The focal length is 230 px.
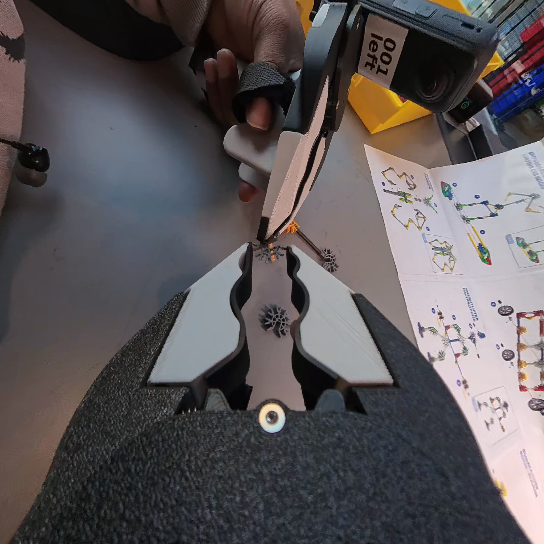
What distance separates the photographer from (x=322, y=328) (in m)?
0.080

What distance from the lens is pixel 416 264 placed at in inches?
10.89

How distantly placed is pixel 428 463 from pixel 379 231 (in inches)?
9.98

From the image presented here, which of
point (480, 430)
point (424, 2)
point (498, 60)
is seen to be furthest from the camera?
point (498, 60)

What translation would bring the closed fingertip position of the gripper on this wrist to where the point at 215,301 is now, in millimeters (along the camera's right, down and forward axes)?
(-23, 26, -62)

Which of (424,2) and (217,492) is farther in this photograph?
(424,2)

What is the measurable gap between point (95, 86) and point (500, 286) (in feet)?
1.617

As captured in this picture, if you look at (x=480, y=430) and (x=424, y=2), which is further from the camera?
(x=480, y=430)

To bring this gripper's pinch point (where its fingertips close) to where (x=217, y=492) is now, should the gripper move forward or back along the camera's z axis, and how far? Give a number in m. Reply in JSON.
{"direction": "back", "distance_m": 0.111}

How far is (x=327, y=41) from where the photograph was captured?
0.119 m

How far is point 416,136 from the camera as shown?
15.31 inches

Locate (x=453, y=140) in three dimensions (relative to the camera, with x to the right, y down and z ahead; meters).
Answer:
(0.365, -0.265, 0.459)

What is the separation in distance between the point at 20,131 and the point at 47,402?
0.146 meters

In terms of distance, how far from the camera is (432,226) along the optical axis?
12.56 inches

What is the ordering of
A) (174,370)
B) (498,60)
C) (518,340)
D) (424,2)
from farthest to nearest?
(498,60)
(518,340)
(424,2)
(174,370)

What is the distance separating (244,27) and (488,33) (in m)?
0.146

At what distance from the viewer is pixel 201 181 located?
0.183 metres

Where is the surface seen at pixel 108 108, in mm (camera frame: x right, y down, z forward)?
(-121, -120, 168)

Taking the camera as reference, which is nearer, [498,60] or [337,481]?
[337,481]

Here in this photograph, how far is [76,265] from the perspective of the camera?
0.131m

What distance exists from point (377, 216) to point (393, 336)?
0.756ft

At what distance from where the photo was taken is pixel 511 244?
1.045 feet

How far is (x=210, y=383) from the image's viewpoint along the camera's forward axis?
0.212 ft

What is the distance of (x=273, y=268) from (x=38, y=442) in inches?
6.28

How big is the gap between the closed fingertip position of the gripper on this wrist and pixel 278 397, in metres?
0.102

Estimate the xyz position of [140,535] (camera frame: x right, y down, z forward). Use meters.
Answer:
(-0.021, 0.043, 0.037)

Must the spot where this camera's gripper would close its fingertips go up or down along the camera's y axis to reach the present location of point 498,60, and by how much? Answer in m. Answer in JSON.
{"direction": "up", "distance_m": 0.328}
